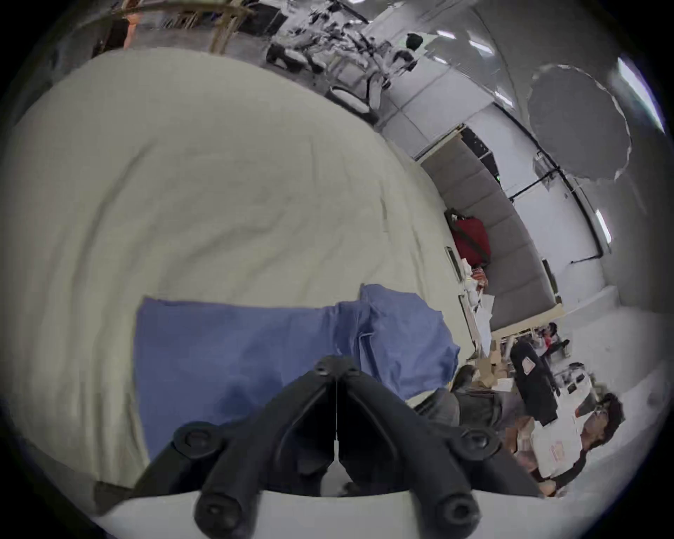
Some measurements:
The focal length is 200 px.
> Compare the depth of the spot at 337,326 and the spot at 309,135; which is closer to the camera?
the spot at 337,326
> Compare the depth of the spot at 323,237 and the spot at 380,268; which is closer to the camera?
the spot at 323,237
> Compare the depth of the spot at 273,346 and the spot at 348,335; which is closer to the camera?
the spot at 273,346
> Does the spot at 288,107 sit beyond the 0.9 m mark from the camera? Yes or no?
no
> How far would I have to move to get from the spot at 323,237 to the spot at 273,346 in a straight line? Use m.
0.16 m
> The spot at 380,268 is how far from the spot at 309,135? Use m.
0.35 m
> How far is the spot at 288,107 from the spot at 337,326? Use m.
0.57 m
